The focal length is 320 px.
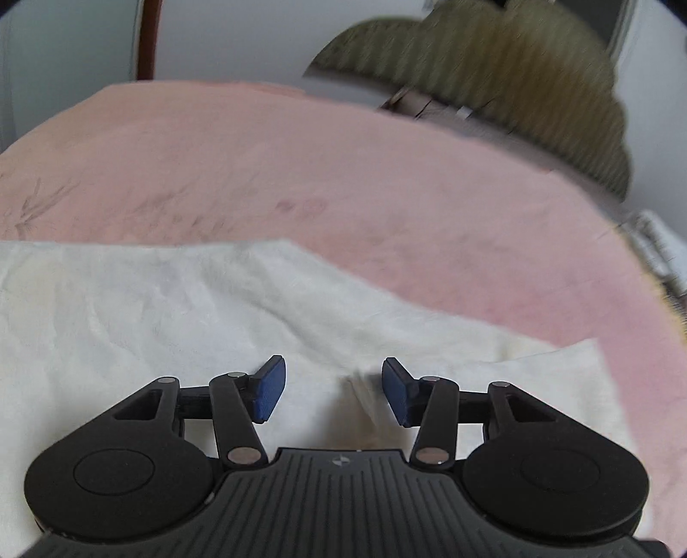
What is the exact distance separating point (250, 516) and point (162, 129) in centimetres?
40.5

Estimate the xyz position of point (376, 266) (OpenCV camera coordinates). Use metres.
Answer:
(0.029, -0.016, 0.244)

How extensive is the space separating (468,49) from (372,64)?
1.400ft

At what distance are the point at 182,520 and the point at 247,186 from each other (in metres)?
0.271

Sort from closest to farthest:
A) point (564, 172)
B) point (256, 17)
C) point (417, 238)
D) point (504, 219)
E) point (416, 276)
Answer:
point (416, 276) < point (417, 238) < point (504, 219) < point (256, 17) < point (564, 172)

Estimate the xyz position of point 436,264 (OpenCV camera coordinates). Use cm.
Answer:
(8.4, -2.0, 26.9)

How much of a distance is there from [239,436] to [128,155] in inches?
12.74

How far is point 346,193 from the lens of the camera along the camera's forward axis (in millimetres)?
302

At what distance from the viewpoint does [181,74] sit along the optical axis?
1068 millimetres

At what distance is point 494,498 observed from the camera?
45 millimetres

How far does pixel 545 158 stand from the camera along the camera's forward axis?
1246 millimetres

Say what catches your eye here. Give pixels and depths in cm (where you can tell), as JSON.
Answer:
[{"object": "pink bed", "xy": [343, 171], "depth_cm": 33.6}, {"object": "white pants", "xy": [180, 309]}, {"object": "olive scalloped headboard", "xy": [493, 72], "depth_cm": 105.9}]

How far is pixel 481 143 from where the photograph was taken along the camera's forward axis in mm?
632

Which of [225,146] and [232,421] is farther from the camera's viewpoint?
[225,146]

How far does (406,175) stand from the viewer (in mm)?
373

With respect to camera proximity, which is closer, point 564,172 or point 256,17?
point 256,17

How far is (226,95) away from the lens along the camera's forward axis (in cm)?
43.3

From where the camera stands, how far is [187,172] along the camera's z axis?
0.862 feet
